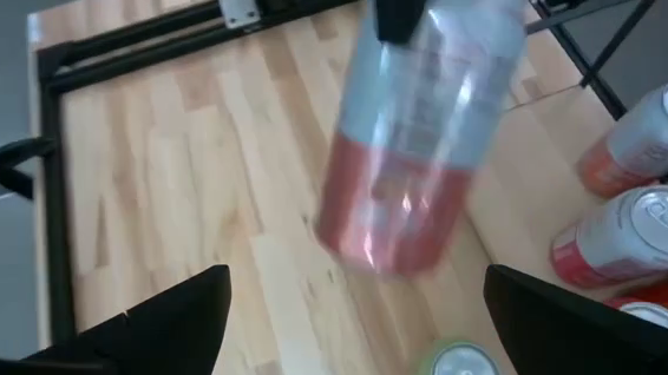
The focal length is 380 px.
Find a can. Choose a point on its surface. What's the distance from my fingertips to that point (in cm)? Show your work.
Where the fingertips would meet: pixel (358, 283), depth ≈ 11.0 cm
Can: pixel (648, 145), depth ≈ 32.5 cm
Forward = object depth - fingertip depth = 32.5 - 11.0 = 21.5 cm
Right of the fingertips ≈ 26.9 cm
Down from the fingertips ≈ -8.0 cm
Straight-line distance = √(forward² + right² + down²) = √(21.5² + 26.9² + (-8.0)²) = 35.4 cm
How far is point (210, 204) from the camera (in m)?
0.512
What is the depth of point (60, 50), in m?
0.619
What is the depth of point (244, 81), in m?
0.593
